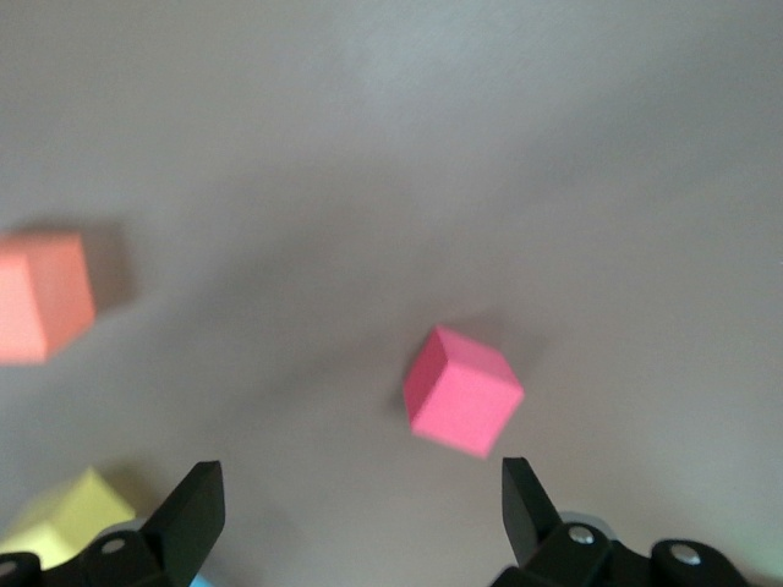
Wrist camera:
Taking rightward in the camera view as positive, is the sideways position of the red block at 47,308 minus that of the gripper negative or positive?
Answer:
negative
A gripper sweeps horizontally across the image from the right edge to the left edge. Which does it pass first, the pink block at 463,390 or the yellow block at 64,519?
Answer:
the pink block
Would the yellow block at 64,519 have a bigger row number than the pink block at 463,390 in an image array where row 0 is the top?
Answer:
yes
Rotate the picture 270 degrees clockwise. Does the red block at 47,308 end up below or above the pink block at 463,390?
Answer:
below
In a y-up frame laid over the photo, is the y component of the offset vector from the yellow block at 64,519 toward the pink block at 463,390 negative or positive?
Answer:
positive
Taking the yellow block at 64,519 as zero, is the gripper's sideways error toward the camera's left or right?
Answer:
right
